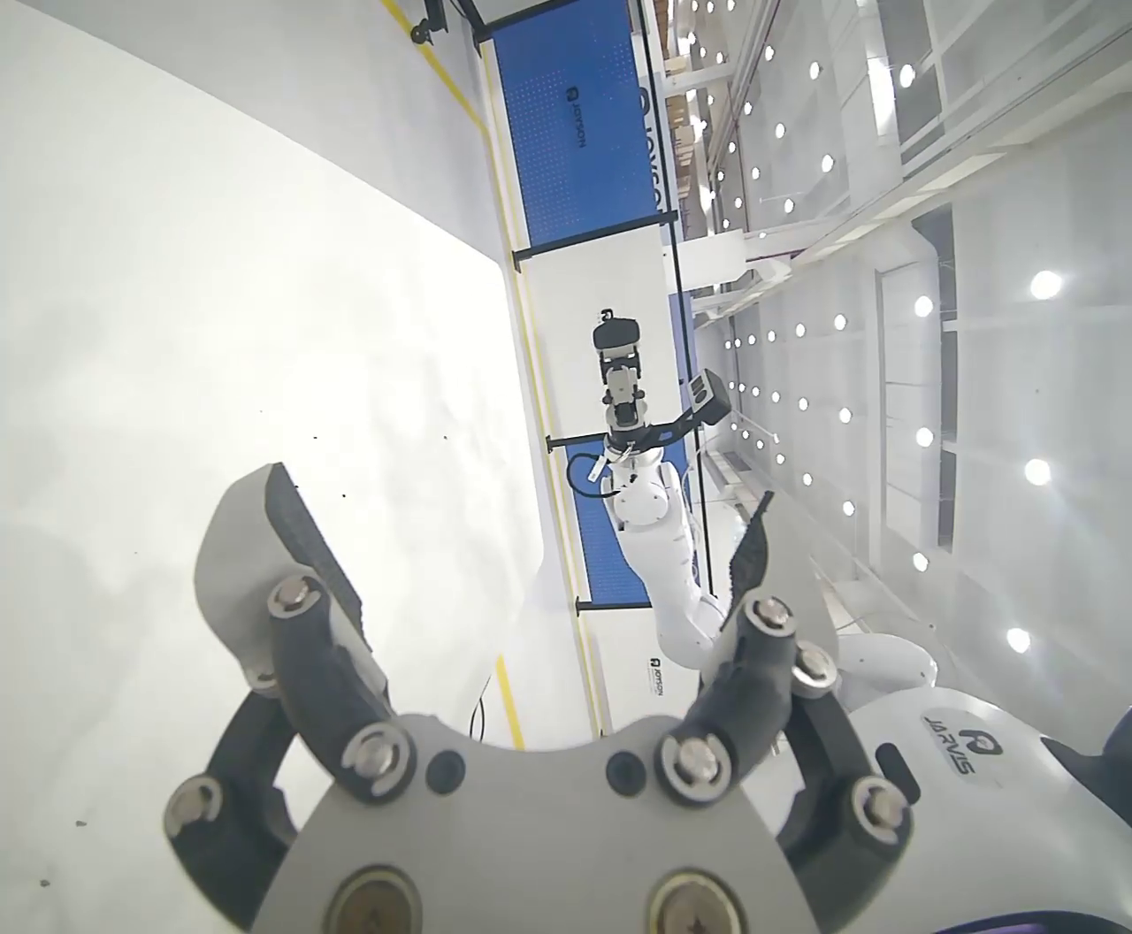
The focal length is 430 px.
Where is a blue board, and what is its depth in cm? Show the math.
Pixel: (568, 72)
Opposite edges: (510, 131), (642, 107)
Apparent span = sqrt((642 - 510)**2 + (131 - 107)**2) = 134 px
True span ~ 89.6 cm
Depth = focal length * true span / apparent span = 430 * 89.6 / 134 = 287.5 cm
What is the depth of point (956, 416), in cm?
418.6
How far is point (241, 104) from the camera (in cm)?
92.9
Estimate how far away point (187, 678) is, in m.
0.198
